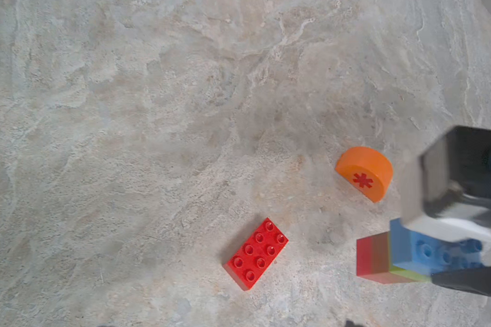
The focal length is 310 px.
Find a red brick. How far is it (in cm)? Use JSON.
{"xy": [256, 254], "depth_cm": 29.6}
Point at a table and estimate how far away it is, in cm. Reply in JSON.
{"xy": [137, 109], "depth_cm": 34.2}
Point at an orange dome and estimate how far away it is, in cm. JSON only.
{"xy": [363, 174], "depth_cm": 36.1}
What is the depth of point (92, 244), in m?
0.279
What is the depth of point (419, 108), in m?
0.459
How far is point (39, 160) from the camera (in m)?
0.295
